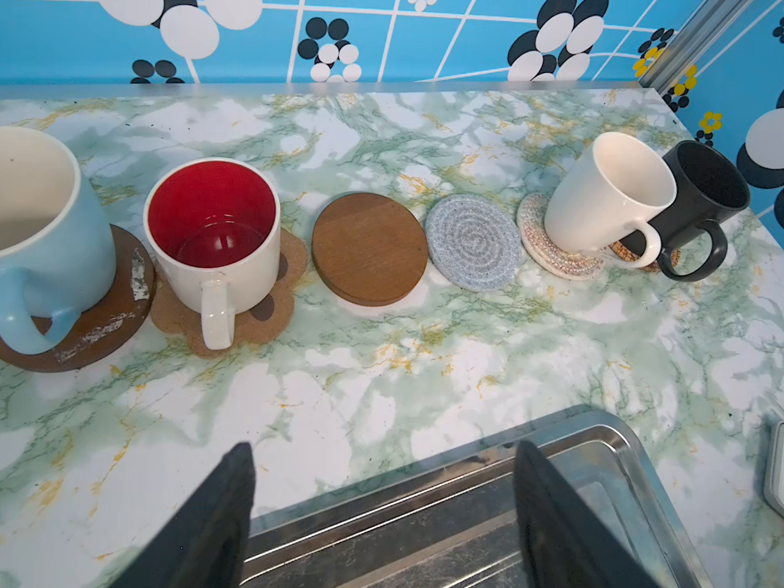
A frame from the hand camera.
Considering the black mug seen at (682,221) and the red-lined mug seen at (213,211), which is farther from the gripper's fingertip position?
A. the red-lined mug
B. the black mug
B
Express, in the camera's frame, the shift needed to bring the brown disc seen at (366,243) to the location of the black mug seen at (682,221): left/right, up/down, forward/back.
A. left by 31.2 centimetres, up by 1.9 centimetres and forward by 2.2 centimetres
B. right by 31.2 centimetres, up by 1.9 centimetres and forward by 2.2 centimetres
B
